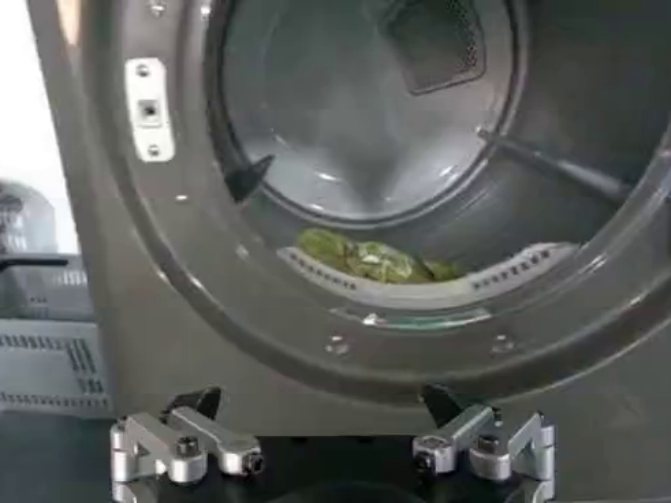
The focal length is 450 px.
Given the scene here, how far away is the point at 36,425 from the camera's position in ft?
0.156

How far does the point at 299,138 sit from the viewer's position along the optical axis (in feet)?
0.212

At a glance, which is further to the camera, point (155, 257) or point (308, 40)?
point (308, 40)

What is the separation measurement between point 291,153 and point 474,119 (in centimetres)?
2.6

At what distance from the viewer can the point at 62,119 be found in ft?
0.077

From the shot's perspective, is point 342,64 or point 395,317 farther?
point 342,64

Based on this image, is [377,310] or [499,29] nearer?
[377,310]

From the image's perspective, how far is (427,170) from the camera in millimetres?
65

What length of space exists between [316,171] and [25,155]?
48 millimetres

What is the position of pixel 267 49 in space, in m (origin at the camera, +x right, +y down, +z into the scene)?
(-0.009, -0.027, 0.061)

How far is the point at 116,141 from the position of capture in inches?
0.94

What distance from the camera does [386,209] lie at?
2.60 inches

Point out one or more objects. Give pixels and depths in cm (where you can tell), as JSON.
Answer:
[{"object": "dryer", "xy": [171, 321], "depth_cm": 2.7}, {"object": "clothes", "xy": [371, 259]}]

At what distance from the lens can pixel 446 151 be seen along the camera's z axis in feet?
0.212

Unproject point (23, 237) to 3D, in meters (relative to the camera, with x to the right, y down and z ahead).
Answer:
(-0.054, -0.003, 0.073)

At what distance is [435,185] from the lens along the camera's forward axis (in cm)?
6.5

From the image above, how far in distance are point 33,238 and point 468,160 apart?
0.072 m

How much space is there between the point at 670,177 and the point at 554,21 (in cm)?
3.6
